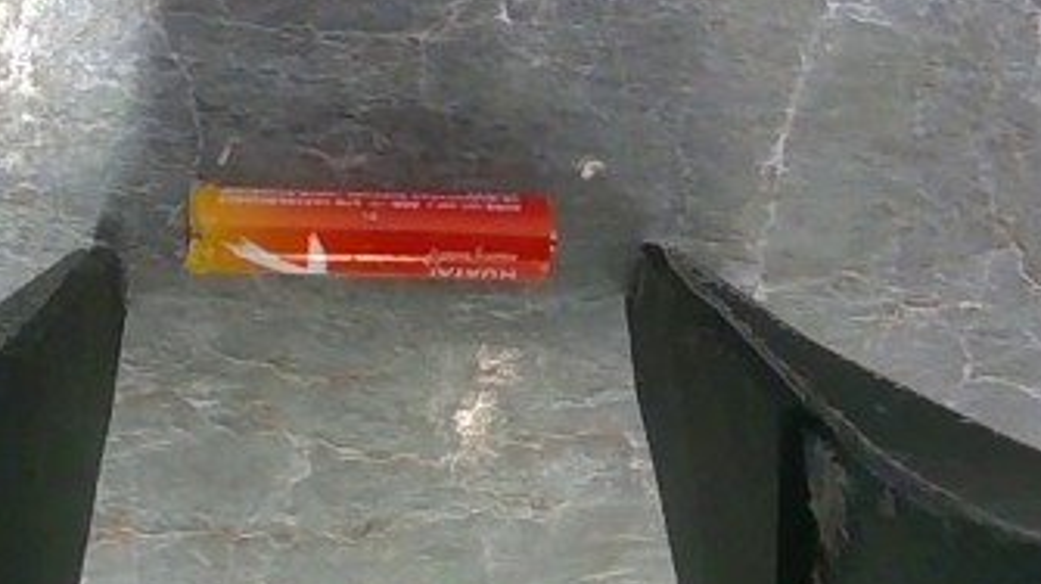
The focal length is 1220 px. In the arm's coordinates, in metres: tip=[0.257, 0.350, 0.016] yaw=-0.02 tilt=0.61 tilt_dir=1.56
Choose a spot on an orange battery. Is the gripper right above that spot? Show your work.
Orange battery: pixel (287, 231)
Spot straight below the gripper: (370, 281)
Offset right in the picture ≈ -0.010 m
Offset up in the picture ≈ 0.007 m
Picture right, in the arm's axes = (cos(yaw), sin(yaw)) = (cos(-0.02), sin(-0.02)) = (1.000, -0.020)
Picture up, in the arm's axes = (-sin(yaw), cos(yaw)) = (0.020, 1.000)
Move = offset right × picture right + offset up × picture up = -0.010 × (1.000, -0.020) + 0.007 × (0.020, 1.000) = (-0.010, 0.007) m
Goal = tip + move = (0.257, 0.350) + (-0.010, 0.007) = (0.247, 0.357) m
Distance to move = √((-0.010)² + 0.007²) = 0.012 m
Lined up (within 0.02 m)? 0.012 < 0.02, so yes
